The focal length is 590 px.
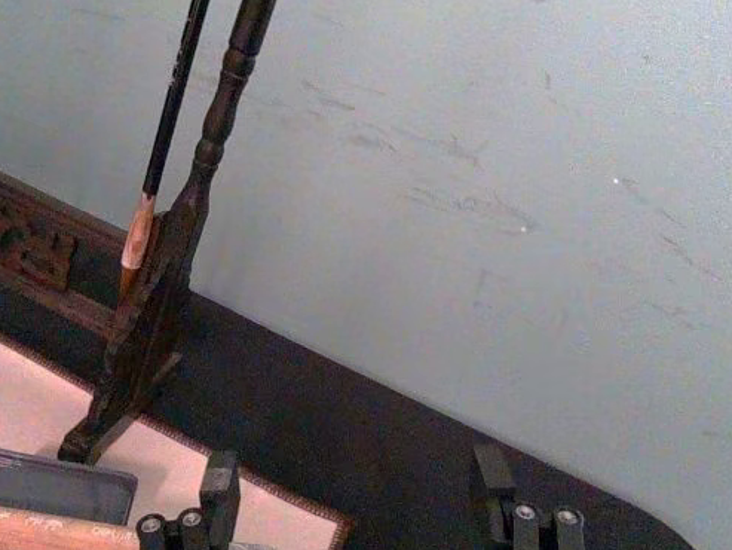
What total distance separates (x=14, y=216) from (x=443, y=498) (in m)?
0.297

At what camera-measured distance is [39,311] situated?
36.1cm

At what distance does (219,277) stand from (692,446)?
1.227ft

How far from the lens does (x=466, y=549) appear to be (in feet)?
1.115

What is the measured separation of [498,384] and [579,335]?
69 mm

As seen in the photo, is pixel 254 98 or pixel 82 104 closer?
pixel 254 98

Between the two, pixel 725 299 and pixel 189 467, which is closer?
pixel 189 467

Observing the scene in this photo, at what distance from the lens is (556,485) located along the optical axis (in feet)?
1.406

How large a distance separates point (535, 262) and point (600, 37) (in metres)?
0.144

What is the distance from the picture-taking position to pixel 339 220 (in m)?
0.428

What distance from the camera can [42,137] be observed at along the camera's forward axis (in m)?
0.457

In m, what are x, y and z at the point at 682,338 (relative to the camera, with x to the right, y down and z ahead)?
(0.213, 0.043, 0.406)

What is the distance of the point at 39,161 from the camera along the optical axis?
0.464 metres

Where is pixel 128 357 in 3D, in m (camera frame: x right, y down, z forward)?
(-0.114, 0.040, 0.274)

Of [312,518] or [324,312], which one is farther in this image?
[324,312]

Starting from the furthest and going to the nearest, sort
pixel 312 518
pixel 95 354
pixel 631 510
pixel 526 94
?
pixel 631 510
pixel 526 94
pixel 95 354
pixel 312 518

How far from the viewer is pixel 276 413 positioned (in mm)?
378

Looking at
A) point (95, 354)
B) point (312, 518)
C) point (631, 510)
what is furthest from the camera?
point (631, 510)

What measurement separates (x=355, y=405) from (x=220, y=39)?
0.275 metres

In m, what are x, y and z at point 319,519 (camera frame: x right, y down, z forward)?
(-0.025, 0.131, 0.309)

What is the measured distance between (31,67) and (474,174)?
348 mm

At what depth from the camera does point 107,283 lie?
340 millimetres

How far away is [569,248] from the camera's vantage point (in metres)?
0.402
